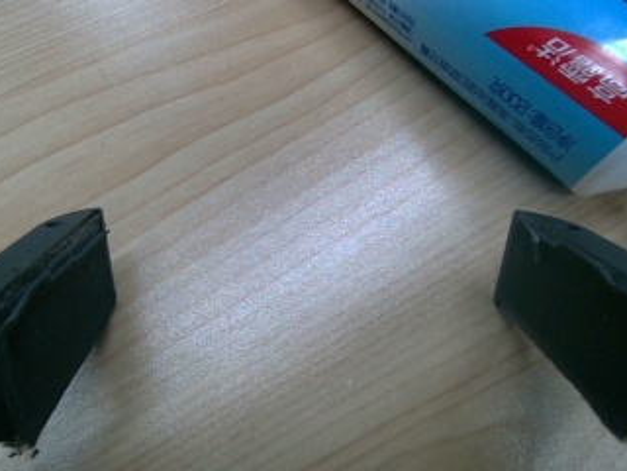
Q1. At what distance from the camera does pixel column 435, row 189 appear? Roughly is fine.
A1. 117 mm.

Q2. Find the distance between pixel column 396, row 146 and the camera. Roughly is fine.
A2. 121 mm.

Q3. Is pixel column 600, row 207 at a shallower depth than pixel column 120, row 291?
A3. No.

Q4. Does pixel column 44, row 118 fall at a range of less than 170 mm from the camera?
A4. Yes.

Q5. I need to know: is pixel column 32, row 283 nearer the camera than pixel column 253, row 106 is?
A5. Yes.

